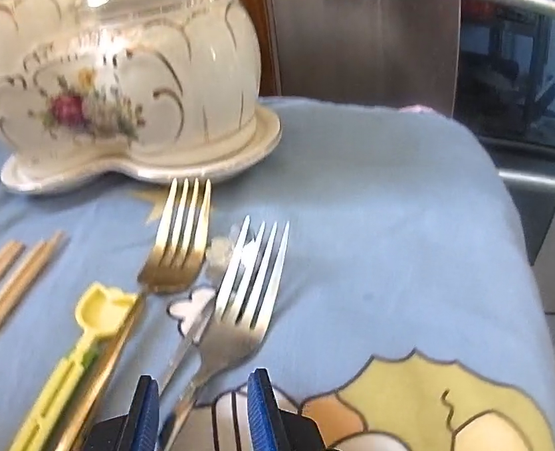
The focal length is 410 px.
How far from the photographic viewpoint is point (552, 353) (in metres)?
0.134

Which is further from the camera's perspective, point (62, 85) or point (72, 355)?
point (62, 85)

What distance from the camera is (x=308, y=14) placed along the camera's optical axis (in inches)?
15.41

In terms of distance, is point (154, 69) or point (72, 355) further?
point (154, 69)

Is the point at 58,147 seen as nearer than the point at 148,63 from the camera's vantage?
No

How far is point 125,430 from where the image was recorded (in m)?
0.082

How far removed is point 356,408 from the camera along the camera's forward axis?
0.402 feet

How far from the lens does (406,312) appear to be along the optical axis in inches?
6.01

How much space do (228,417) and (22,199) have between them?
0.673 ft

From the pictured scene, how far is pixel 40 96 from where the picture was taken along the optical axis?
0.587 feet

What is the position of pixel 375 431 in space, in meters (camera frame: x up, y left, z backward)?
(-0.063, -0.033, -0.116)

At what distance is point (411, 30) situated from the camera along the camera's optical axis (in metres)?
0.388

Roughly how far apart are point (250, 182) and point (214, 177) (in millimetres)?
26

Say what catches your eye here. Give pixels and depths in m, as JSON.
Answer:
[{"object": "steel oven", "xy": [470, 13], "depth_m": 0.362}, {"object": "white ceramic two-pot utensil holder", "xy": [106, 72], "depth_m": 0.170}, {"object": "blue cartoon-print cloth", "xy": [391, 220], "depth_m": 0.197}, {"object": "yellow-green utensil", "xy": [66, 386], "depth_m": 0.123}, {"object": "gold fork", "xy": [177, 240], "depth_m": 0.189}, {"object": "silver fork", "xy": [244, 292], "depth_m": 0.163}]

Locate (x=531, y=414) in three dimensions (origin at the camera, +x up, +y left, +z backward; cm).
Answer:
(-6.0, -9.3, -11.3)

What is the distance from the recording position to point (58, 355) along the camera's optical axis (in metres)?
0.140

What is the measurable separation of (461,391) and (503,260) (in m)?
0.076

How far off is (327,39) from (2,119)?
0.332 m
